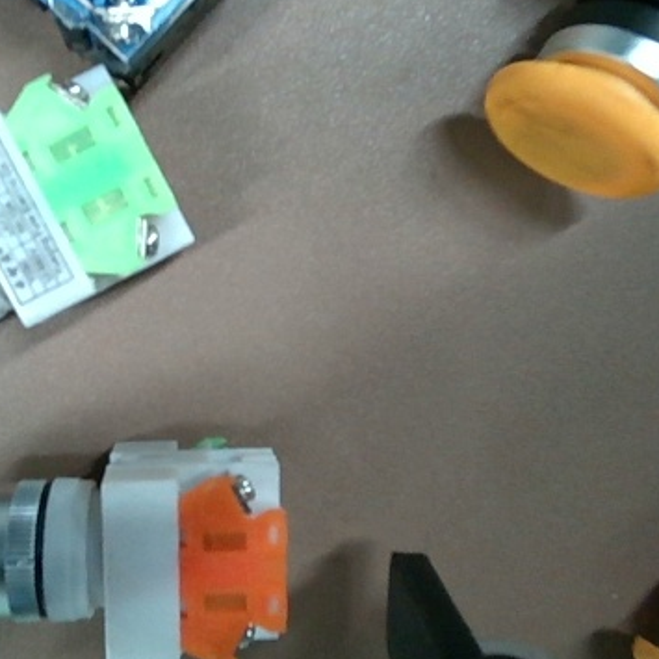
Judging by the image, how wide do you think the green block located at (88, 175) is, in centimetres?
1.9 centimetres

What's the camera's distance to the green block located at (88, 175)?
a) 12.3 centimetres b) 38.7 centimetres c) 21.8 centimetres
a)

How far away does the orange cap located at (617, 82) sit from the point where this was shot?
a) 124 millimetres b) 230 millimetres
a)

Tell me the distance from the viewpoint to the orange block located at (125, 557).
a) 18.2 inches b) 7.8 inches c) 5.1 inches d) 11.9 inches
c)

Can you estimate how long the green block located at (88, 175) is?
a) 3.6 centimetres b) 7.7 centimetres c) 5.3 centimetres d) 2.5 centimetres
a)

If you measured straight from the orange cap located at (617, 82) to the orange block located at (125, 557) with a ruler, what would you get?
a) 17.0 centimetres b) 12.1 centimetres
b)

